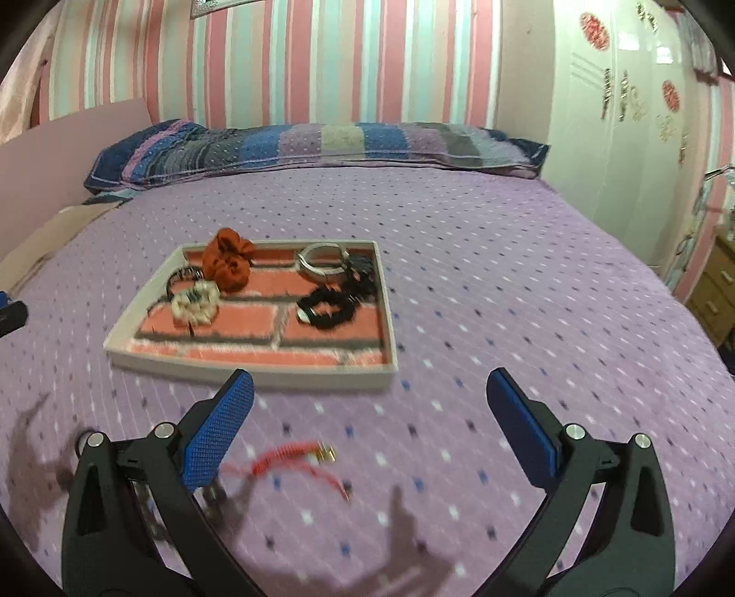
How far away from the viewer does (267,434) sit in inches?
8.09

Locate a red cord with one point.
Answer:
[294,457]

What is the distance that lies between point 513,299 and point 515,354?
0.109 m

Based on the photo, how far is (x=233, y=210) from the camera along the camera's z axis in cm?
60.9

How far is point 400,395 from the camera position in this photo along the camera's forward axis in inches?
9.74

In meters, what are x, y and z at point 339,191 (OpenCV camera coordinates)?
(-0.075, -0.273, 0.732)

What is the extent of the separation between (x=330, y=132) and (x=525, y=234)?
0.805 meters

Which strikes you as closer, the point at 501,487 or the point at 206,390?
the point at 501,487

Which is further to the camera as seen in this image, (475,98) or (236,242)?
(475,98)

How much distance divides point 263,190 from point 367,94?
1.048 m

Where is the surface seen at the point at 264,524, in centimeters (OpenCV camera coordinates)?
(-7.3, 16.5, 14.2)

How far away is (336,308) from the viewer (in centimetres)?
33.6

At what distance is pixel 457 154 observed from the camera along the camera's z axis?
997mm

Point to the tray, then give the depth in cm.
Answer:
(260, 356), 27.6 cm

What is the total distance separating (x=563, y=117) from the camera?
2.774 ft

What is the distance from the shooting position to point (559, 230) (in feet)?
1.915

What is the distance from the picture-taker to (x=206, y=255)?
13.87 inches

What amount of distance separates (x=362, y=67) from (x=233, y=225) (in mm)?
1330

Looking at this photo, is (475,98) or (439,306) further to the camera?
(475,98)
